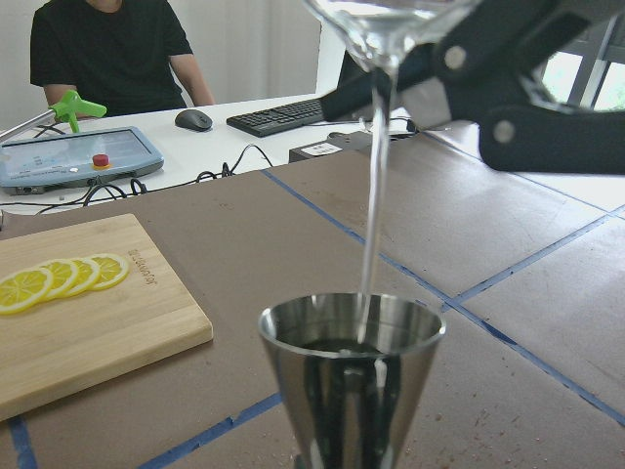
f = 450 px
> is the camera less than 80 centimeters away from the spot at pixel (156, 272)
Yep
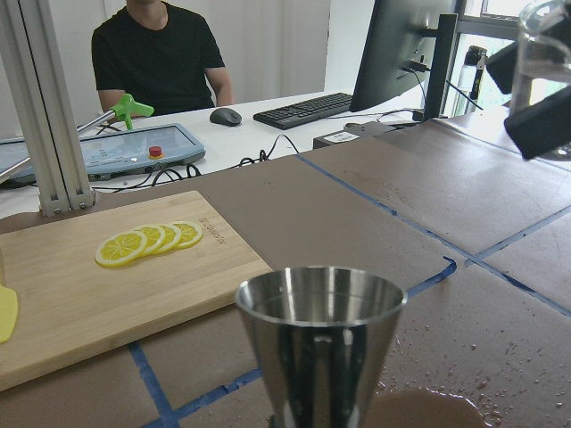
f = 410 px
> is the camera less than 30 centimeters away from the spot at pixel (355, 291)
Yep
